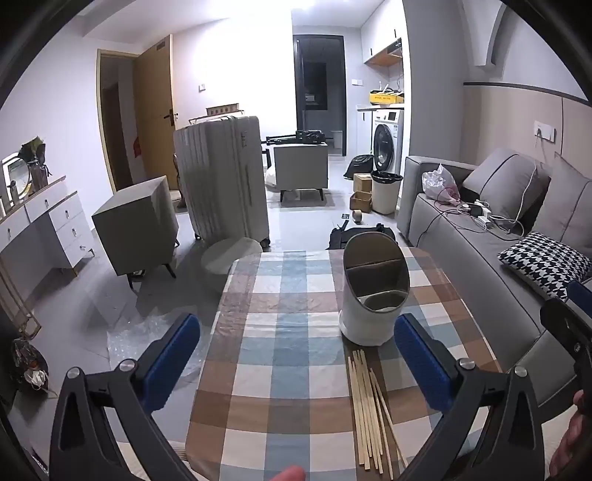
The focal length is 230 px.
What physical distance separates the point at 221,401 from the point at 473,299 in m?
0.824

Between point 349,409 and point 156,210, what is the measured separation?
103.9 centimetres

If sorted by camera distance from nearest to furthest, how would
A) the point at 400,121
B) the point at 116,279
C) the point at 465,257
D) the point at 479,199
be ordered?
the point at 465,257
the point at 479,199
the point at 116,279
the point at 400,121

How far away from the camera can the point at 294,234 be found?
143.6 centimetres

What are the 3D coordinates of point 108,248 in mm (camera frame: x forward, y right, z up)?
(844, -919, 22)

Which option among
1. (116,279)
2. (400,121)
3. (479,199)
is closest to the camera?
(479,199)

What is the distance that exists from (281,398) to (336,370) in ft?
0.337

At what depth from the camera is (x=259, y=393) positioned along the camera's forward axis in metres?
0.313

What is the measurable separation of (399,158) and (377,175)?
0.307 meters

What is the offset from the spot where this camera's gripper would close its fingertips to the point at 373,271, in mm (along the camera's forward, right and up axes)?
(223, 126, 4)

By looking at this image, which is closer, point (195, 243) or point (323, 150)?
point (195, 243)

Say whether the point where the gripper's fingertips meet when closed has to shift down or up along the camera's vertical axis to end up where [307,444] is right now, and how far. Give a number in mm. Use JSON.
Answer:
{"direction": "down", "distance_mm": 238}

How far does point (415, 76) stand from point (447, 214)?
116.9cm

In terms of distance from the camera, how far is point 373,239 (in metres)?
0.366

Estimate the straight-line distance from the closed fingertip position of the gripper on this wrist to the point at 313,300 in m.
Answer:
0.366

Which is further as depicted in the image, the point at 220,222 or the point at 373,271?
the point at 220,222

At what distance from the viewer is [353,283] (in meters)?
0.351

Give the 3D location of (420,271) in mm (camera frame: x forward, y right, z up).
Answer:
(547, 337, -50)

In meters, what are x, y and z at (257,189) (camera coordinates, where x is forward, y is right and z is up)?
(1.073, -0.185, 0.304)

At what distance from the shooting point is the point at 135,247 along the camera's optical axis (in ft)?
2.977

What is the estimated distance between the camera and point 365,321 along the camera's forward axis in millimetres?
338

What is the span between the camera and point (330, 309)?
466mm

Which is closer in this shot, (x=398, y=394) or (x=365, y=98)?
(x=398, y=394)

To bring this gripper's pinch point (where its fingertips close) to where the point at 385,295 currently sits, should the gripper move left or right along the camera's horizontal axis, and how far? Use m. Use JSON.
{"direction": "right", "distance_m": 0.143}

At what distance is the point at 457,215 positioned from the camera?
820mm

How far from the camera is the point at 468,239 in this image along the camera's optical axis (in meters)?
0.673

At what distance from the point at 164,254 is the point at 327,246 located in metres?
0.885
